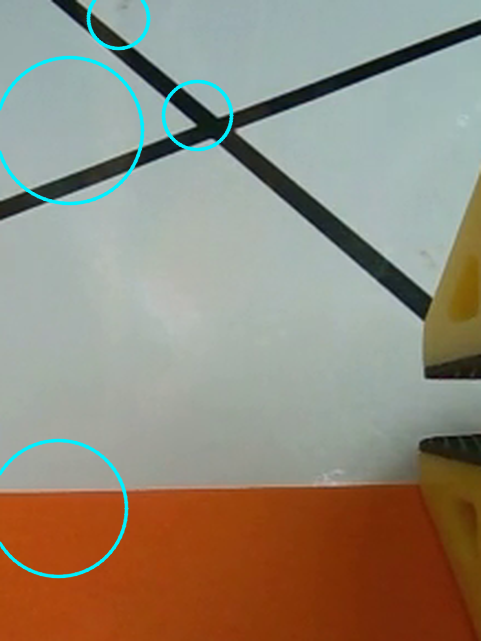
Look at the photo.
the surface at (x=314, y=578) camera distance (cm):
8.3
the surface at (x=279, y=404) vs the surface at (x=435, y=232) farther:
surface at (x=435, y=232)
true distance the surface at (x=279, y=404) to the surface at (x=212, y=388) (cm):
0.8
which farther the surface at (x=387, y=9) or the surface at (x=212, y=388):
surface at (x=387, y=9)
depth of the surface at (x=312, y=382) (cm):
10.6
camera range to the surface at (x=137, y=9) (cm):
16.7
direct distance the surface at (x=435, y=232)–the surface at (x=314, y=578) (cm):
6.1
